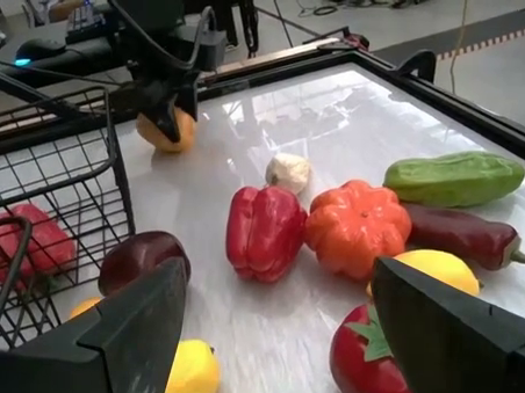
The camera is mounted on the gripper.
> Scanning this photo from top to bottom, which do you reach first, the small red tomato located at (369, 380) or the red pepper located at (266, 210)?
The red pepper
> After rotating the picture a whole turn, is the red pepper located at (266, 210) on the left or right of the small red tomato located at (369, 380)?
Left
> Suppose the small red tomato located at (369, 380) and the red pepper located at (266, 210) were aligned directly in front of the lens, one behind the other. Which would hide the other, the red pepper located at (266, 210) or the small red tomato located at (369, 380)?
The small red tomato
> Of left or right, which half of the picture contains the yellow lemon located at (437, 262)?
Right
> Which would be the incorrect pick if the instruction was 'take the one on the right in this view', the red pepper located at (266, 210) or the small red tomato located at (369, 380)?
The red pepper
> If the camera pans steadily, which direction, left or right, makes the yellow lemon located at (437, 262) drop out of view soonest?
Left
